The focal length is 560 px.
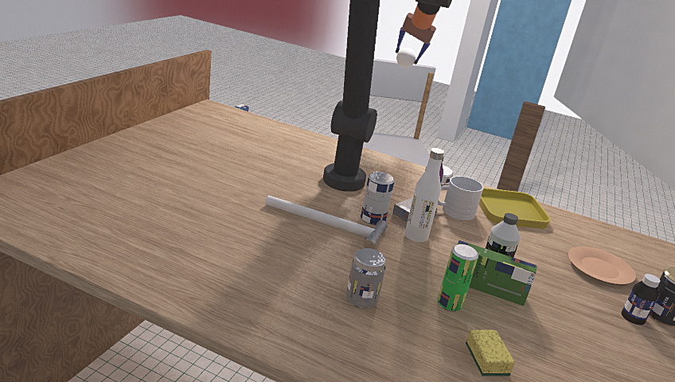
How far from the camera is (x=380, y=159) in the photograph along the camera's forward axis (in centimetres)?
179.5

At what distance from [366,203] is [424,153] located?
4.939 feet

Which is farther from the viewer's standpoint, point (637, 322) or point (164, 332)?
point (164, 332)

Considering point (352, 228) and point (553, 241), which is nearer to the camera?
point (352, 228)

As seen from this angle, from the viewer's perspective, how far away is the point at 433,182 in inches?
51.47

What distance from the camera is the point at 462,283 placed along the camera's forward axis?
1.109m

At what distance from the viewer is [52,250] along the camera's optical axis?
1127 mm

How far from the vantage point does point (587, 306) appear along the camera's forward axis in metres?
1.233

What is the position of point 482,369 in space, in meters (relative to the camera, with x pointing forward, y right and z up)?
(0.989, 0.256, -0.315)

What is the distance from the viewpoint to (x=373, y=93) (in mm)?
2881

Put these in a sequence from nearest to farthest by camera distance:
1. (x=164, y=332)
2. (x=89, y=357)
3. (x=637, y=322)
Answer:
(x=637, y=322), (x=89, y=357), (x=164, y=332)

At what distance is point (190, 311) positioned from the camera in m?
1.028

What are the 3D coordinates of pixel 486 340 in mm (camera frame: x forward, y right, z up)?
(1029, 273, -273)

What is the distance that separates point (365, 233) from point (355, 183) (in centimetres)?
24.2

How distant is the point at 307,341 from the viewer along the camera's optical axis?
3.298ft

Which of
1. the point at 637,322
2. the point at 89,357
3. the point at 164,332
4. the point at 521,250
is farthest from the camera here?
the point at 164,332

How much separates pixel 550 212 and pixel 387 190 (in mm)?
570

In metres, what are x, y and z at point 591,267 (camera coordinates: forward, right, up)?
(1.382, 0.626, -0.187)

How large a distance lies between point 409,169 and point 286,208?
0.522 meters

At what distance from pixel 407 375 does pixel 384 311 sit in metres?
0.167

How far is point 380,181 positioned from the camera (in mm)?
1361

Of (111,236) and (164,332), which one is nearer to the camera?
(111,236)

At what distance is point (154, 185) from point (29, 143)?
32.4 centimetres
